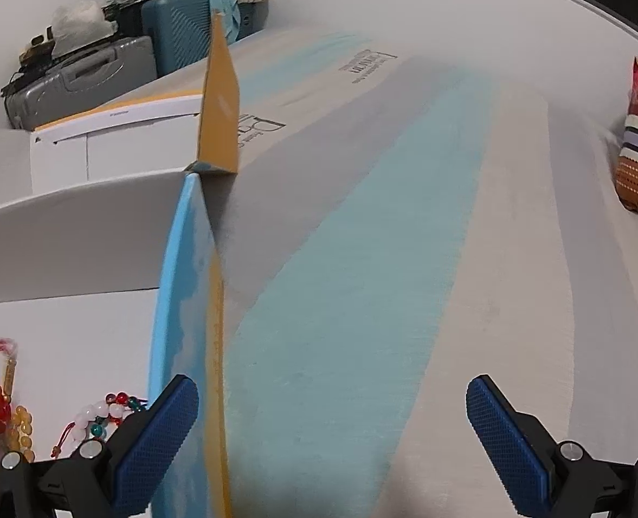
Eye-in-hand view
[request] How far is pixel [538, 438] away from pixel [526, 41] in metres? No need to be exact.
[reply] ~1.15 m
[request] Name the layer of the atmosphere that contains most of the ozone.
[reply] The stratosphere
[request] Camera-to-pixel [538, 438] range in metres? No need to be exact.
[reply] ~0.06 m
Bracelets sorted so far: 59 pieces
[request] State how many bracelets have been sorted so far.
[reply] 59 pieces
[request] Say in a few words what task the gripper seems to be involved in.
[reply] Picking up or placing beaded jewellery
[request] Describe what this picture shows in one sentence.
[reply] A two-fingered gripper with blue pads hovers over a bed with a striped cover, beside a box holding beaded jewellery, with suitcases in the background.
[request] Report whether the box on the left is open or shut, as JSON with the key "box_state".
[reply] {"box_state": "open"}
